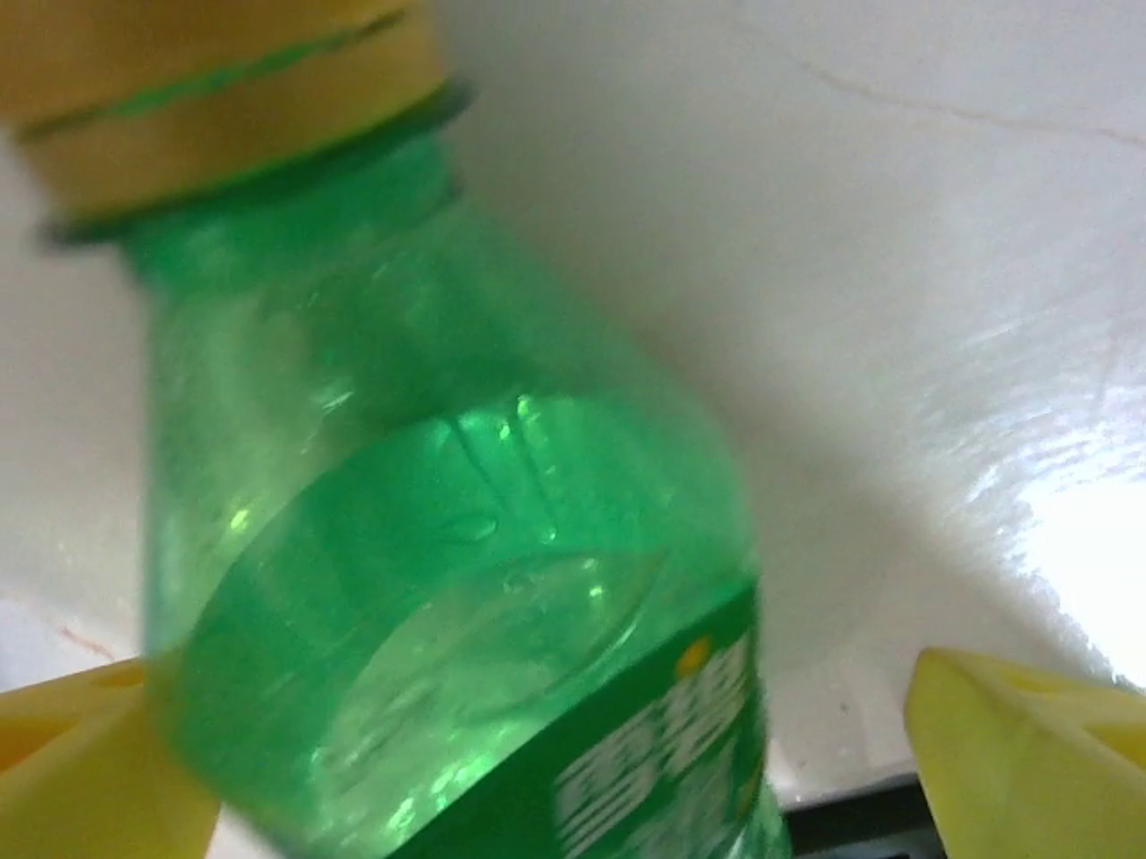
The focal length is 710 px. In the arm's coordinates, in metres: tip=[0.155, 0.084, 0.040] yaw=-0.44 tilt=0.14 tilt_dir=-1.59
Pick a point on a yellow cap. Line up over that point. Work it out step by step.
Yellow cap: at (217, 92)
Going straight down, the gripper lands at: (569, 534)
Error right in the image ≈ -0.037 m
Error up in the image ≈ 0.069 m
Image right, in the arm's axes = (cos(yaw), sin(yaw)) = (cos(-0.44), sin(-0.44)) = (0.905, -0.426)
Image up, in the arm's axes = (-sin(yaw), cos(yaw)) = (0.426, 0.905)
Move = error right × image right + error up × image up = -0.037 × (0.905, -0.426) + 0.069 × (0.426, 0.905) = (-0.004, 0.078) m
New position = tip + move = (0.155, 0.084) + (-0.004, 0.078) = (0.151, 0.162) m
Length of the move = √((-0.004)² + 0.078²) = 0.078 m
Lined up before moving (within 0.02 m)? 0.078 ≥ 0.02, so no
